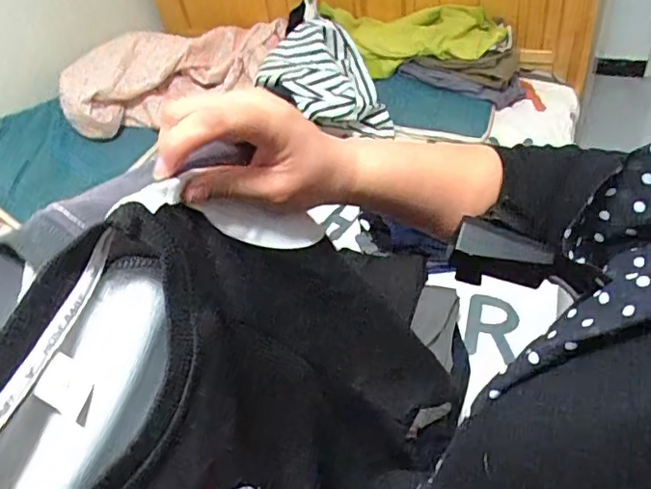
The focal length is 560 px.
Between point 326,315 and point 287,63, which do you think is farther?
point 287,63

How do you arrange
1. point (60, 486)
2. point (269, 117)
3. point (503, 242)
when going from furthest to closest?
point (503, 242) > point (269, 117) > point (60, 486)

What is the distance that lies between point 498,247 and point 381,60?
107.9cm

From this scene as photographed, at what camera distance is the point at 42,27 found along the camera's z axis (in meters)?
1.57

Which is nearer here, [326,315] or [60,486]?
[60,486]

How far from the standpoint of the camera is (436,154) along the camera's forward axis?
383mm

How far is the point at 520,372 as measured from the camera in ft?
0.79

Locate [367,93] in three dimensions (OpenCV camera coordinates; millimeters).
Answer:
(110, -389, 1423)

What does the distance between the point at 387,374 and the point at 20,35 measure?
161.1 cm

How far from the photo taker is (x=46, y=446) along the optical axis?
23.8 centimetres

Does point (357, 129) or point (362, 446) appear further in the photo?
point (357, 129)

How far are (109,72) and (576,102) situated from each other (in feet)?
4.21

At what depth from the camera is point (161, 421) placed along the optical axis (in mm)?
262

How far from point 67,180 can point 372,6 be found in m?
0.97

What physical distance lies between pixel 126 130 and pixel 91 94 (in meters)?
0.12

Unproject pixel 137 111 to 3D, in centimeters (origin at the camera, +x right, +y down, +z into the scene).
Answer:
(-48.2, -34.3, 144.9)

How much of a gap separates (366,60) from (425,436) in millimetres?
1130

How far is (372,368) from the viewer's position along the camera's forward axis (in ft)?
1.44

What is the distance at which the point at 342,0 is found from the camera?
1.59 m

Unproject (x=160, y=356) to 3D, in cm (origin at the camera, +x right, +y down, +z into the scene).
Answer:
(-7.7, 5.2, 26.6)

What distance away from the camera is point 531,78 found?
156.7 centimetres

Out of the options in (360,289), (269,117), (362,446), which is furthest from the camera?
(362,446)

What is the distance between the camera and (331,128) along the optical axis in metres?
1.41
